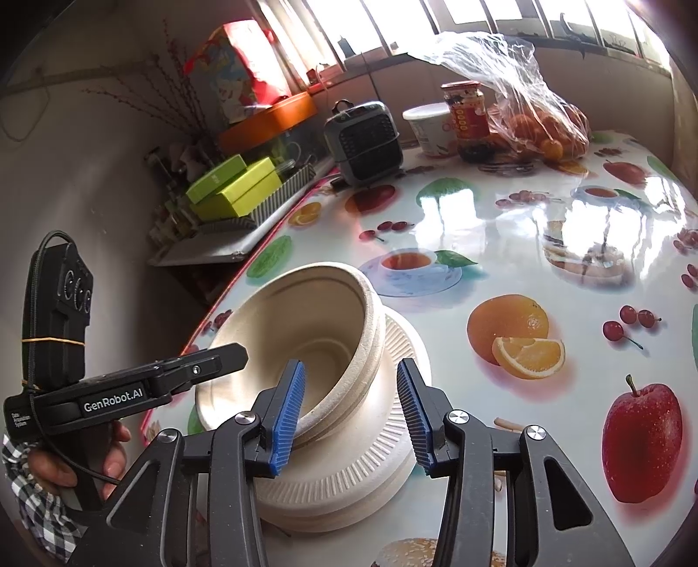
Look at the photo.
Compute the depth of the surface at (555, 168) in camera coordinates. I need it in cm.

27.2 centimetres

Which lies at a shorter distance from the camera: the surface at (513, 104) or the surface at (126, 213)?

The surface at (513, 104)

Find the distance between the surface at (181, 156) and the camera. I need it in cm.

76.4 centimetres

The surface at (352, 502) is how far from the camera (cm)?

10.8 centimetres

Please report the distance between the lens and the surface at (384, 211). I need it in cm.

34.8 centimetres

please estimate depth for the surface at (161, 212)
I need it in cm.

82.5 centimetres

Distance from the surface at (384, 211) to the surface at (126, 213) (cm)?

102.5 centimetres

